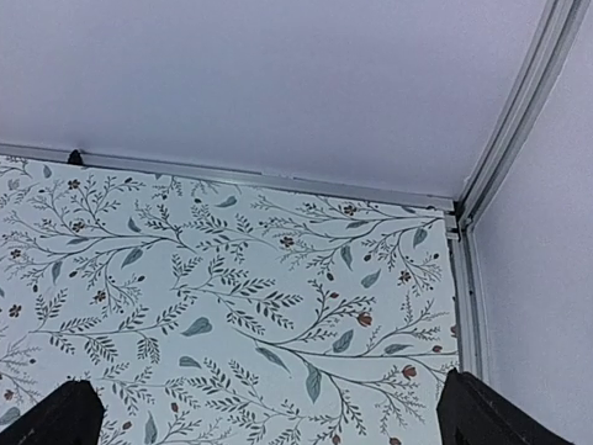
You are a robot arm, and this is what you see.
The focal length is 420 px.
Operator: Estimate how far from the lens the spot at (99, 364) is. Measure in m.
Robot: 0.378 metres
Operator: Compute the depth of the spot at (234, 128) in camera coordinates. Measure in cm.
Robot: 51.1 centimetres
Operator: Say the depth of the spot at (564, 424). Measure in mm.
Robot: 287 millimetres
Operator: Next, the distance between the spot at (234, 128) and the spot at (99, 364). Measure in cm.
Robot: 31.9 centimetres
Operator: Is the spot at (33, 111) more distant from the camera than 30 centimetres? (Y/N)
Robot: Y
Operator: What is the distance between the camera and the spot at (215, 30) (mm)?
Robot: 401 millimetres
